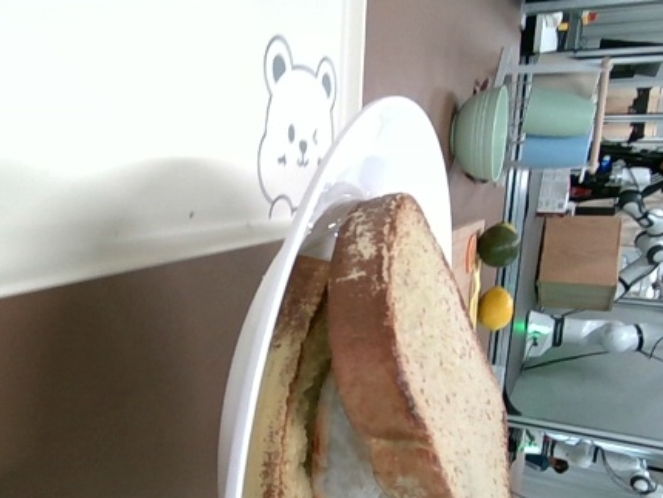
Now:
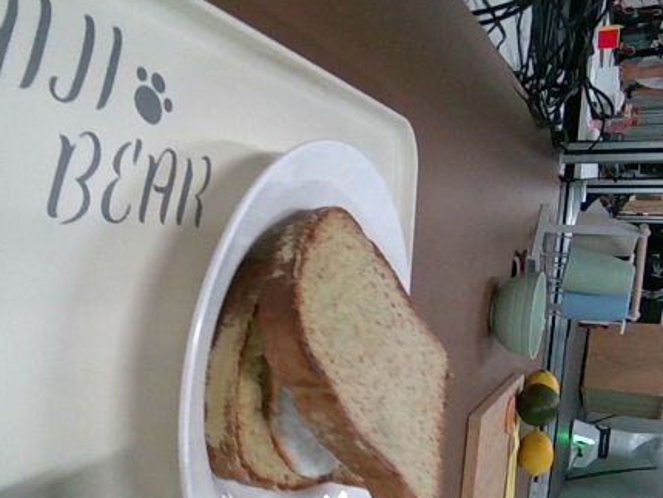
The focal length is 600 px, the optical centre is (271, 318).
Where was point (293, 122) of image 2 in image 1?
out of view
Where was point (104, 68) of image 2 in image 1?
out of view
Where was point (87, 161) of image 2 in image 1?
out of view
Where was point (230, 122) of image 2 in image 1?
out of view
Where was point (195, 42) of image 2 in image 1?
out of view
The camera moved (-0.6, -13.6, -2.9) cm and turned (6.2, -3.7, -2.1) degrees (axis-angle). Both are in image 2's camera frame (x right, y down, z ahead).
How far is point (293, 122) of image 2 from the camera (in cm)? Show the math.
In image 1: out of view, so can't triangulate
Estimated depth ≈ 30.4 cm
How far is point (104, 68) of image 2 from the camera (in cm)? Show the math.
In image 1: out of view, so can't triangulate
Estimated depth ≈ 19.7 cm
